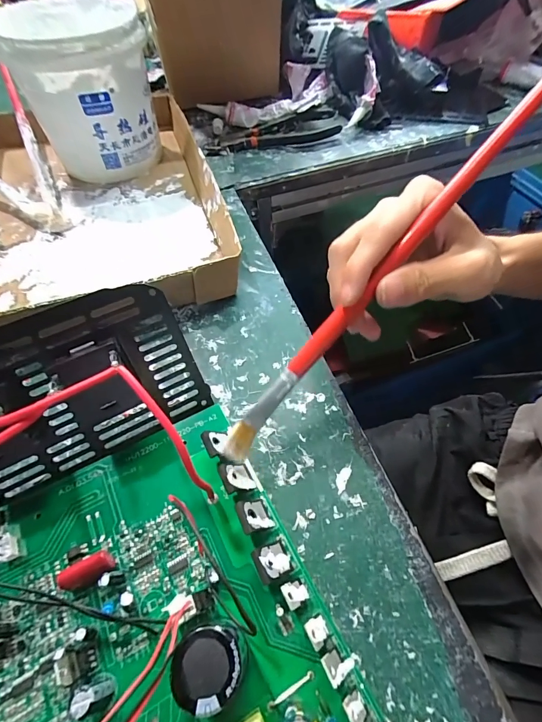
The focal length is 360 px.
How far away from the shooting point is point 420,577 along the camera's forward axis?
185 mm

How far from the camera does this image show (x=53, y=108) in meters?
0.31

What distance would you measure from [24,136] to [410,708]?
53.1cm

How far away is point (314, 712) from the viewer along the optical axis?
15.4cm

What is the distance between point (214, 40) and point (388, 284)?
0.40 metres

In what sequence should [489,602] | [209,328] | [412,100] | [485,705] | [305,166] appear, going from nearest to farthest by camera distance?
1. [485,705]
2. [209,328]
3. [489,602]
4. [305,166]
5. [412,100]

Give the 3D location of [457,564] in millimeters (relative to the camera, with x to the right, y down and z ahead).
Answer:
(166, 180, 322)

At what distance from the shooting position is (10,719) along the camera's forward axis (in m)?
0.16

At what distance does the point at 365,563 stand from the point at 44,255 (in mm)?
335

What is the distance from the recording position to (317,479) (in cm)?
21.1

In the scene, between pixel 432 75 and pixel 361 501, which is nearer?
pixel 361 501

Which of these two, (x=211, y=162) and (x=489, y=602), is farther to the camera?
(x=211, y=162)

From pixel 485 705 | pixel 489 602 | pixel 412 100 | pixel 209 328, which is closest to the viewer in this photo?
pixel 485 705

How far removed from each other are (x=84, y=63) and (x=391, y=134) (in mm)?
316

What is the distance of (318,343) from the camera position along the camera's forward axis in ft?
0.62

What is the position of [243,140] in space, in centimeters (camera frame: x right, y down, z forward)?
(-3.0, -24.7, 39.3)

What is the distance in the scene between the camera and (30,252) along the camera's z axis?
1.020ft

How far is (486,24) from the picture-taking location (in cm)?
46.5

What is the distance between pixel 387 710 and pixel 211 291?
9.95 inches

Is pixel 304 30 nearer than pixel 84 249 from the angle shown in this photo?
No

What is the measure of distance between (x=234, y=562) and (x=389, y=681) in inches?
3.37

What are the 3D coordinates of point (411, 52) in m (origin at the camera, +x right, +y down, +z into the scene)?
(0.175, -0.387, 0.431)

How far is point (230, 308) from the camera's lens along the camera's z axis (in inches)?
11.05
